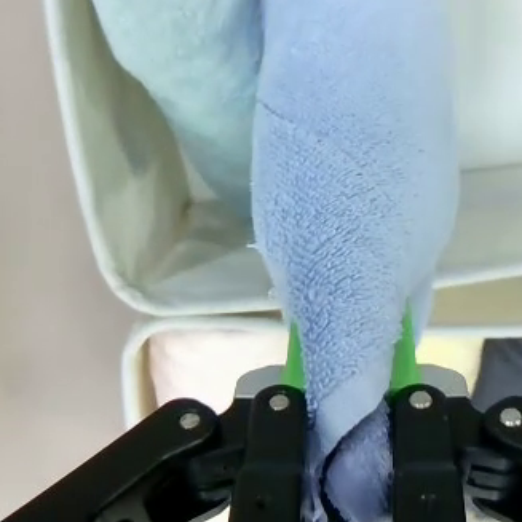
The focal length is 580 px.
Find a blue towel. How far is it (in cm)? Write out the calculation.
Pixel: (355, 126)
Edge pixels: (253, 182), (457, 182)
Span in the image = 457 - 253 = 204 px
Real span ≈ 5.7 cm
Depth = focal length * real span / span in the image = 580 * 5.7 / 204 = 16.2 cm
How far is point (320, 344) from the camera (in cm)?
12.3
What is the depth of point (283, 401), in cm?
10.5
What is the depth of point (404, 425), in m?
0.10
